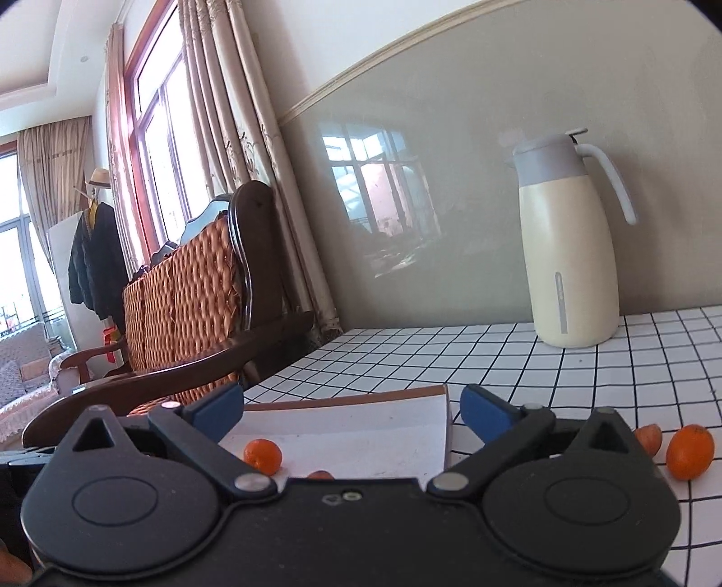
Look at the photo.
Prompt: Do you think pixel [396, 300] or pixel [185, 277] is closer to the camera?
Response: Looks like pixel [396, 300].

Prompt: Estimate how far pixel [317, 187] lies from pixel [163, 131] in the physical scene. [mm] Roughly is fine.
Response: Roughly 1378 mm.

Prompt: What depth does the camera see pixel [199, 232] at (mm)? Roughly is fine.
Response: It's roughly 924 mm from the lens.

